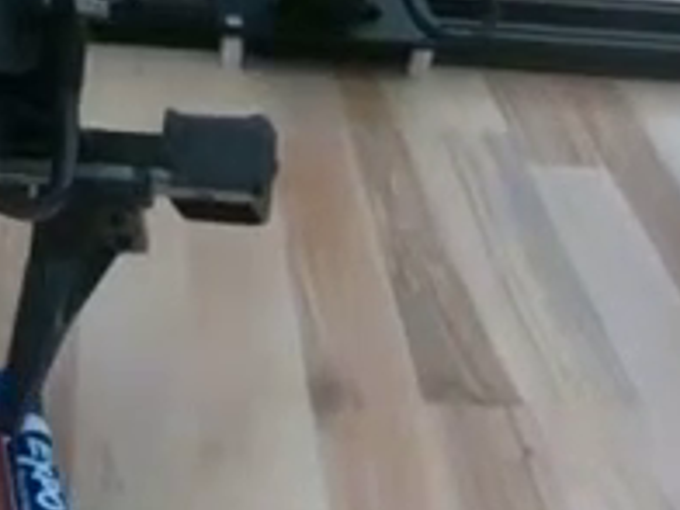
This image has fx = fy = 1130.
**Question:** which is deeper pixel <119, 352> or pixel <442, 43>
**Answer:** Pixel <442, 43>.

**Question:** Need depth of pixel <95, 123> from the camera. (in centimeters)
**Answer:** 56.6 centimetres.

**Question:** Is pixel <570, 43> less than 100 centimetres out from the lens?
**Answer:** Yes.

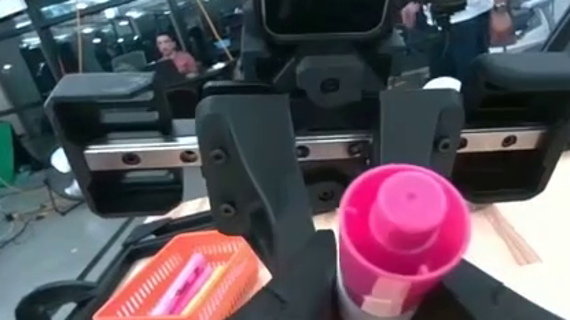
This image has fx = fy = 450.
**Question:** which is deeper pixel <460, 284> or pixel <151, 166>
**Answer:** Pixel <151, 166>.

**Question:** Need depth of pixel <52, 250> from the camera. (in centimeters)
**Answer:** 336.9 centimetres.

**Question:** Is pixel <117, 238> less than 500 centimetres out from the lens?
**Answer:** Yes.

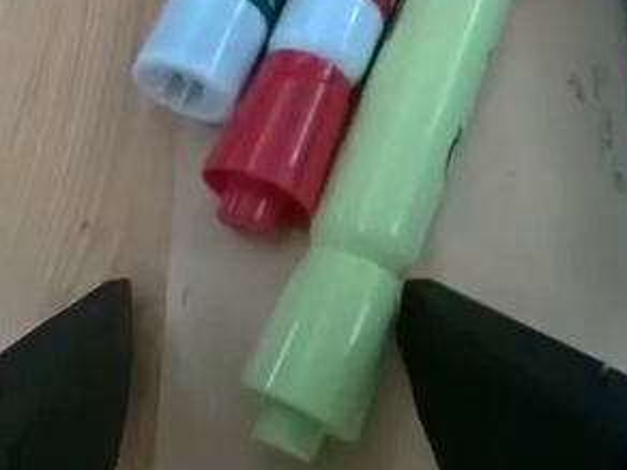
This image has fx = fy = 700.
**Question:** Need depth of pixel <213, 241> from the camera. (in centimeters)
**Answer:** 11.0 centimetres.

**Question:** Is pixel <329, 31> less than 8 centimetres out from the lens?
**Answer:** No.

